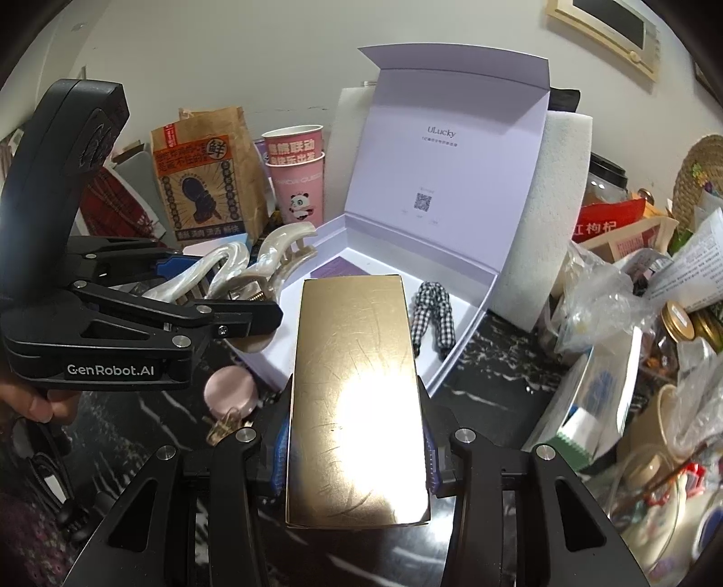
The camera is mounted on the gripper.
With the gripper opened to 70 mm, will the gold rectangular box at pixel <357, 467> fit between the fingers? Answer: Yes
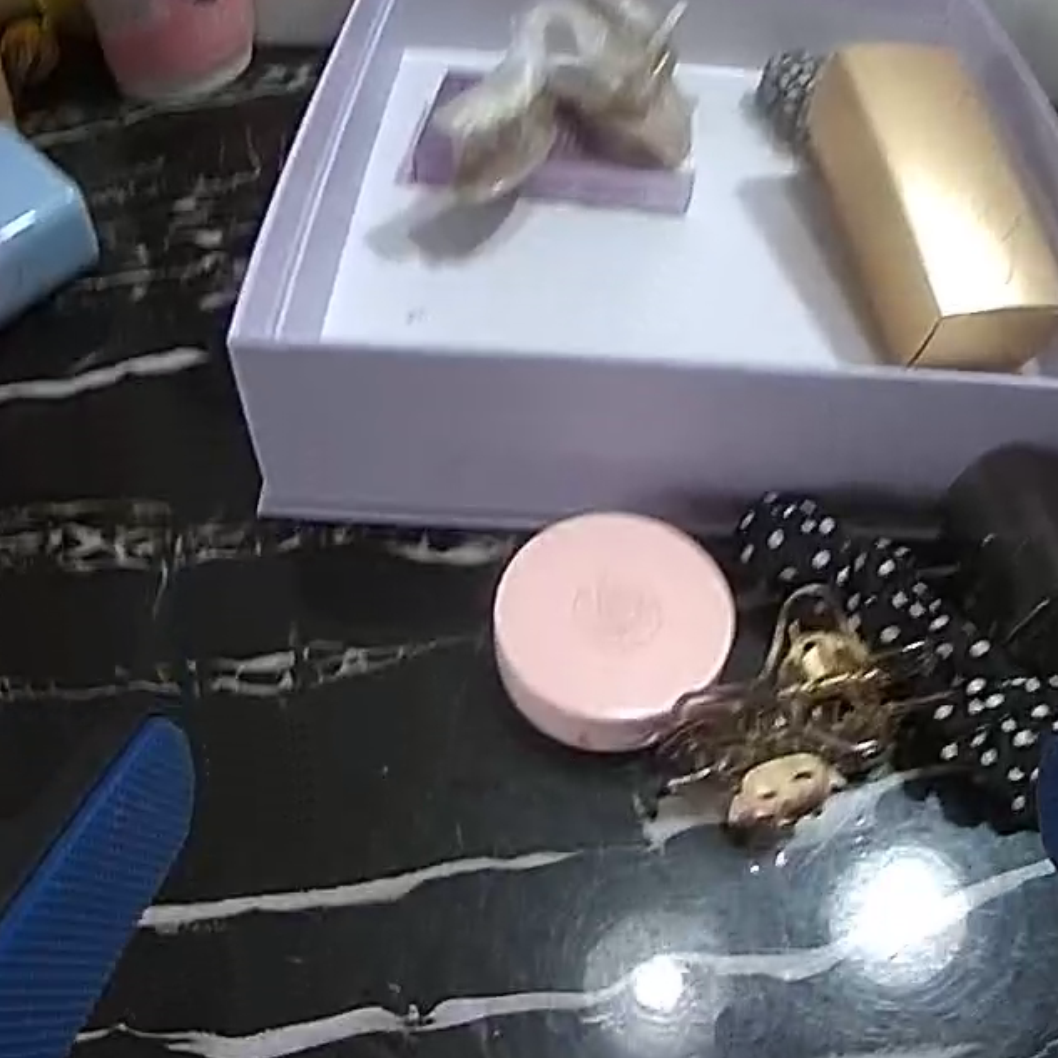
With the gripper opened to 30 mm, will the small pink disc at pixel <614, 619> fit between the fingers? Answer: No
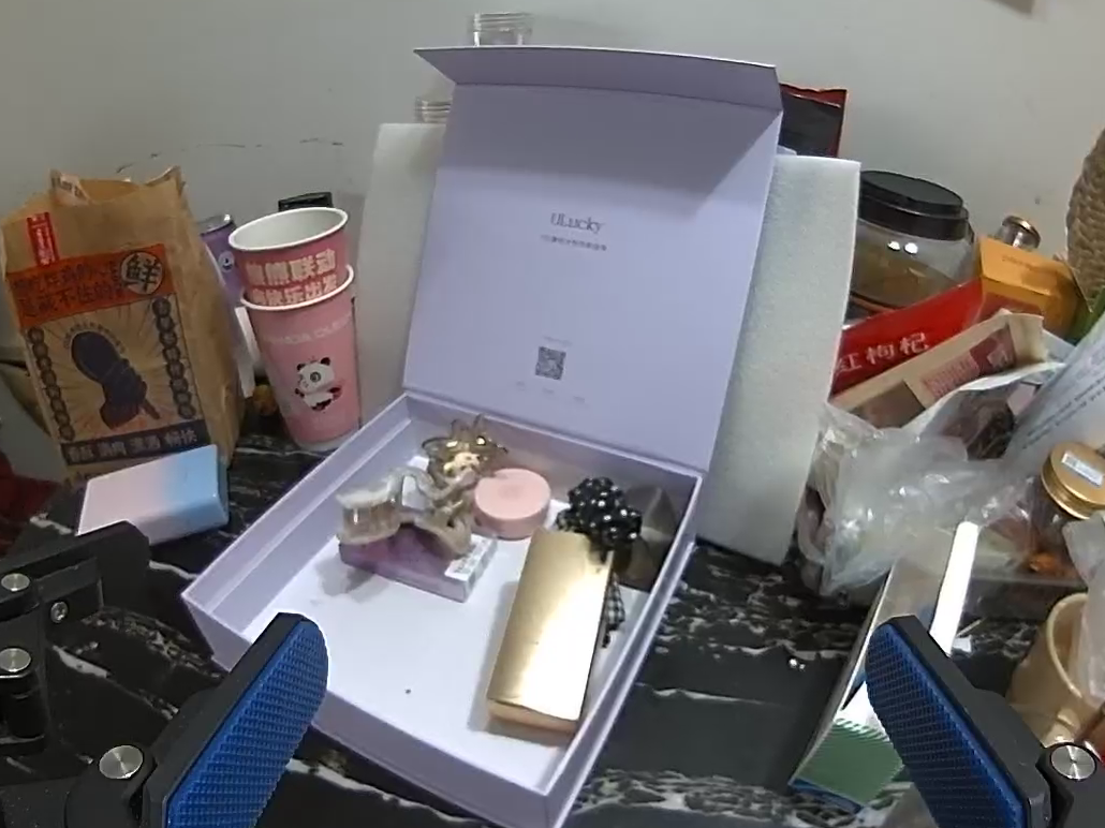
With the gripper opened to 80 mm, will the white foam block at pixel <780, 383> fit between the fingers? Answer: Yes
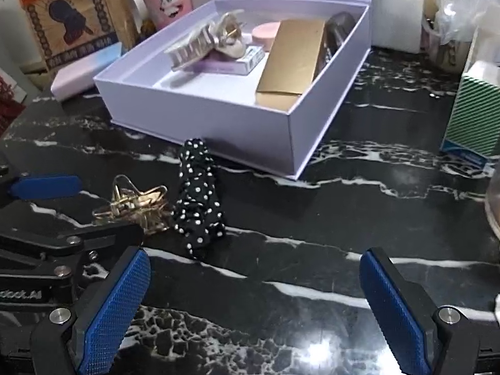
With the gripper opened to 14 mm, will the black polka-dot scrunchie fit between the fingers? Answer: No
